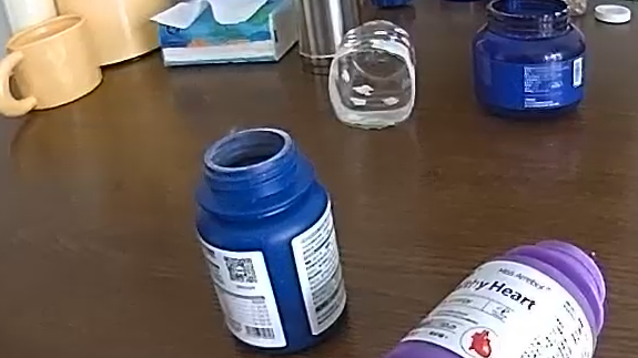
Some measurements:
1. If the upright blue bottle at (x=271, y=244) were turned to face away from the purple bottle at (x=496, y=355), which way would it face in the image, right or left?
Left
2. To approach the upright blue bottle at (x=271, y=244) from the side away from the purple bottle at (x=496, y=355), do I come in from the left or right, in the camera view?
Left
